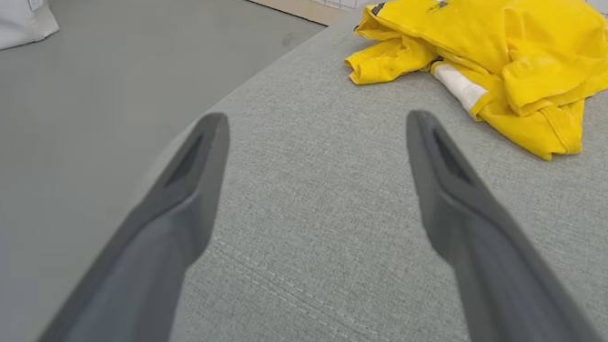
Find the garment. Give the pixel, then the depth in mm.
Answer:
[501,43], 331 mm

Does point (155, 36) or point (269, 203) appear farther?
point (155, 36)

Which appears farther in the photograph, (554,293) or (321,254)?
(321,254)

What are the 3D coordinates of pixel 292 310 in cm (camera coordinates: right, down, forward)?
(-0.6, 7.3, 25.4)

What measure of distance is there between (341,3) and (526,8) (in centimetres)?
90.5

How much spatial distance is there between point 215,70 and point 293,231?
853mm

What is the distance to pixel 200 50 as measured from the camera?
3.712ft

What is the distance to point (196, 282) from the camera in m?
0.27

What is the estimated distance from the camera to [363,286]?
0.26 metres

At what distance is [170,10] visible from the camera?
130.5 cm

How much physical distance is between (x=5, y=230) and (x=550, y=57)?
776mm

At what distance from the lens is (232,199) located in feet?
0.99

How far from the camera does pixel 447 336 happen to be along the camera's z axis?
24.2 centimetres

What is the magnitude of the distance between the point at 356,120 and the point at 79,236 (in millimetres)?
540

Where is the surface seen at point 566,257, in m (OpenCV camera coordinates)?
(0.148, 0.048, 0.260)

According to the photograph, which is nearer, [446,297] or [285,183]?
[446,297]

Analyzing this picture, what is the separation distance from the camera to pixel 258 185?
12.07 inches

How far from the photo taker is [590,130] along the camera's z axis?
0.33m
